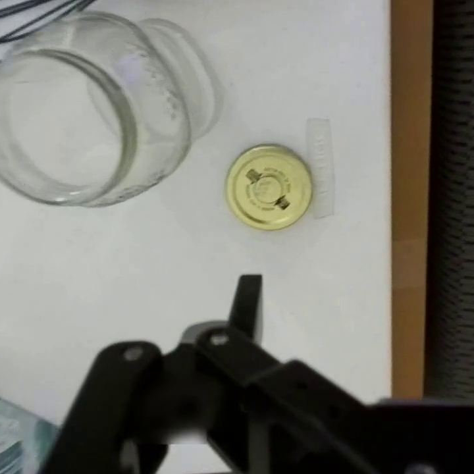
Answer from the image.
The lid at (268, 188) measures 66 mm across.
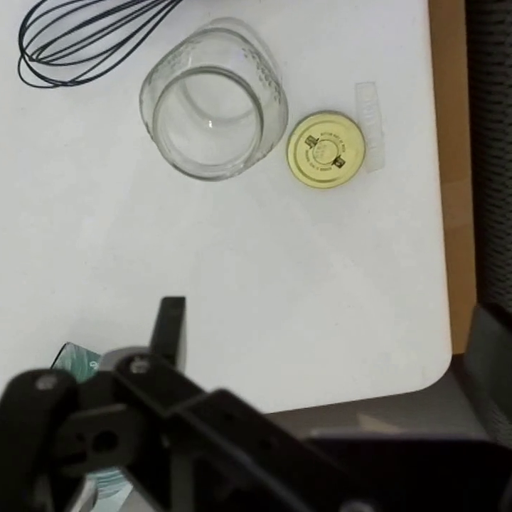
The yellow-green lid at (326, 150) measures 66 mm across.
